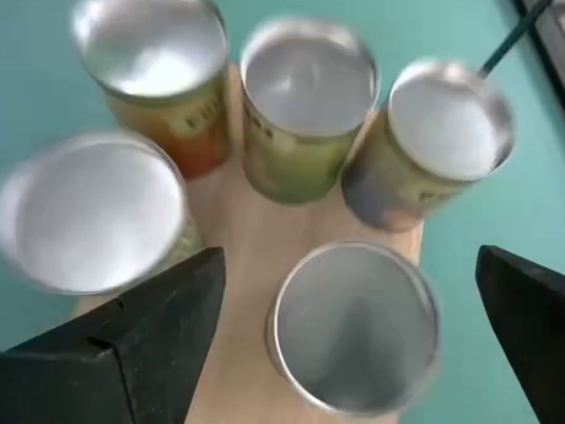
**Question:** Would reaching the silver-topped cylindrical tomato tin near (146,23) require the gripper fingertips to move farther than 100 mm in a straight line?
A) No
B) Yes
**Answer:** B

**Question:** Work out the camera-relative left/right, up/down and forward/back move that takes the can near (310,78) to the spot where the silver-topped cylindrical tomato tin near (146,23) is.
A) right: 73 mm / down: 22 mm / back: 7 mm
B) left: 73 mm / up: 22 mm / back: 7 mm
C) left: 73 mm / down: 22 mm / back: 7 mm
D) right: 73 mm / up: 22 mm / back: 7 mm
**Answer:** B

